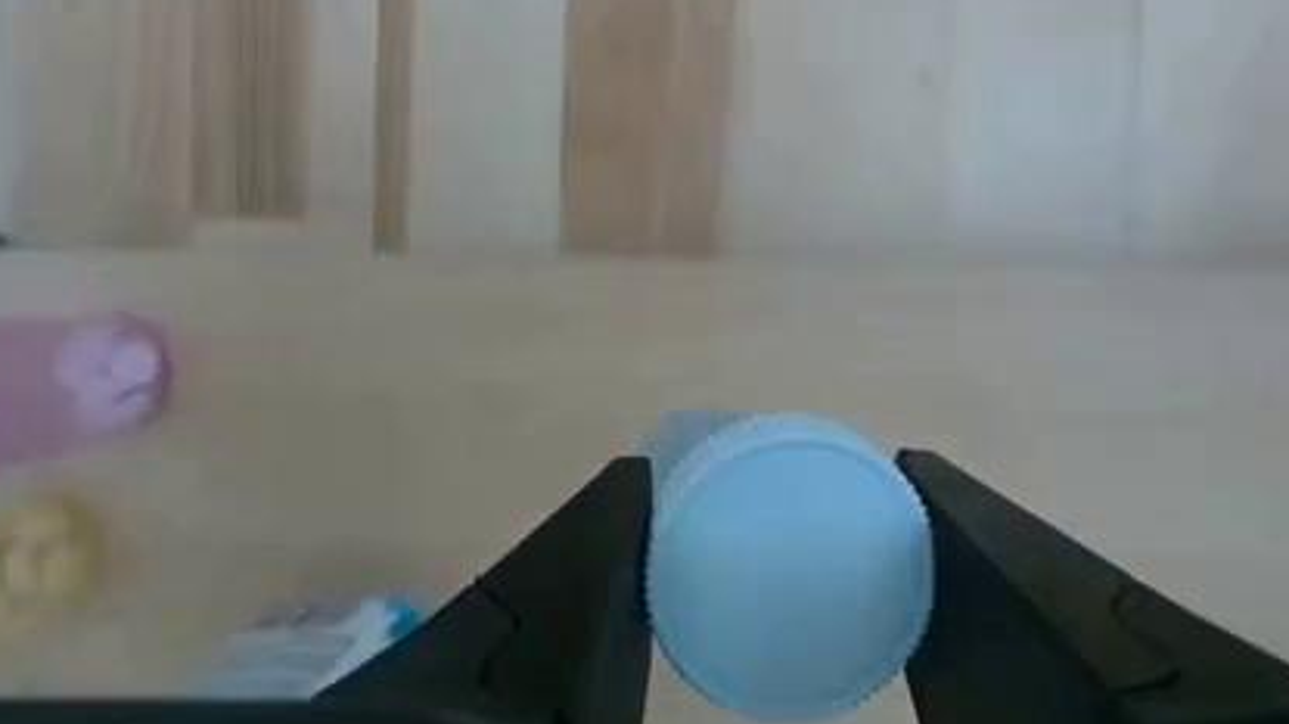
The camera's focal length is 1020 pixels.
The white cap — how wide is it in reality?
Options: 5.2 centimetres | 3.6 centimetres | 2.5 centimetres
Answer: 2.5 centimetres
